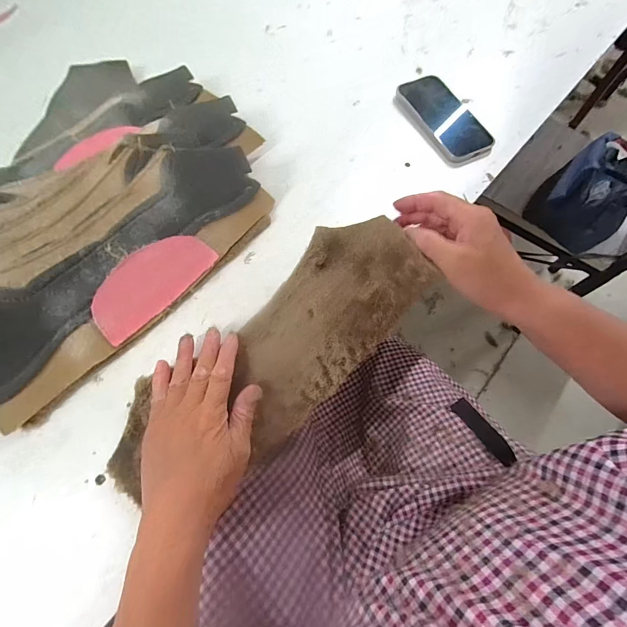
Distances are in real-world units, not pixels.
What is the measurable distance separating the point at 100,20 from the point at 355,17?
43.7 centimetres

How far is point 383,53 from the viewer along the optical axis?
519 millimetres

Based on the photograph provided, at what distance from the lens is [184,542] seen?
228mm

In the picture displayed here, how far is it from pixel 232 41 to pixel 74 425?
603mm

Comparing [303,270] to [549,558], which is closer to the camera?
[549,558]

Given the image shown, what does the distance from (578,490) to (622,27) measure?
779 mm

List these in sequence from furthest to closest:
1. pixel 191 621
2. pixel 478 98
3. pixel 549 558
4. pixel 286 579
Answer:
pixel 478 98
pixel 286 579
pixel 191 621
pixel 549 558

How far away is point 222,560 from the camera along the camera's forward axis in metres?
0.307

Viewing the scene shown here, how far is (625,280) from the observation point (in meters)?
1.167

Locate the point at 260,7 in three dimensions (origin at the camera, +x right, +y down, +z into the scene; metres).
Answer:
(-0.094, -0.546, 0.568)

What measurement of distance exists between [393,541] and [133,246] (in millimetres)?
424

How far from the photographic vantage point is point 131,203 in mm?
325

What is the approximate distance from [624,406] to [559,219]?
606 mm

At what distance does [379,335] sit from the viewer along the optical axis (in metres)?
0.302

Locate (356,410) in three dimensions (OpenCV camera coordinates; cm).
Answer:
(7.6, 17.0, 55.9)

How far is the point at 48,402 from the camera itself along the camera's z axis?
0.298 metres

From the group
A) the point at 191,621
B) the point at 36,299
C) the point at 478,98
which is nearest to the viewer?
the point at 191,621

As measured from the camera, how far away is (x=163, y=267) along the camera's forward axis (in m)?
0.336

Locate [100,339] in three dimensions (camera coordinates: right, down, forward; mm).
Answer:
(-210, 26, 315)

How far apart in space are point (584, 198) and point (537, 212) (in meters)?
0.091

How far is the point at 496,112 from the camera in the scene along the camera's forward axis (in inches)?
18.53

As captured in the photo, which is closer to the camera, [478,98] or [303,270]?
[303,270]

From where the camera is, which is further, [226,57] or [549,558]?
[226,57]
